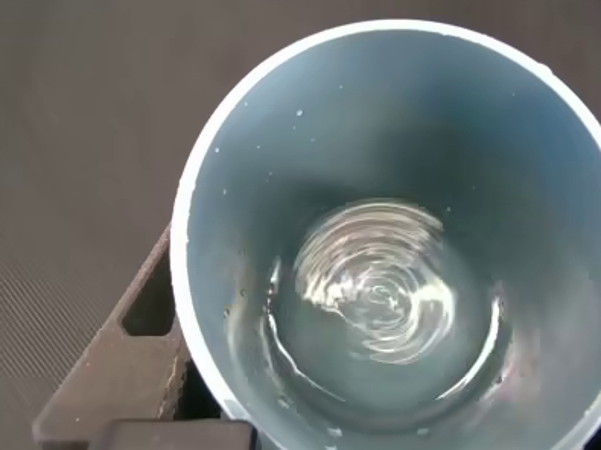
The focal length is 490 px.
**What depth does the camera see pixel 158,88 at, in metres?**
0.242m

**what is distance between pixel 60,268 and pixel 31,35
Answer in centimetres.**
12.7cm

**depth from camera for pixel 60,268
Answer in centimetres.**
22.4cm

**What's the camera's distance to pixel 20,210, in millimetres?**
234mm

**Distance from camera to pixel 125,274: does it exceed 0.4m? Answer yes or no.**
no

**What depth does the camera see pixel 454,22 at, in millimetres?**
229mm

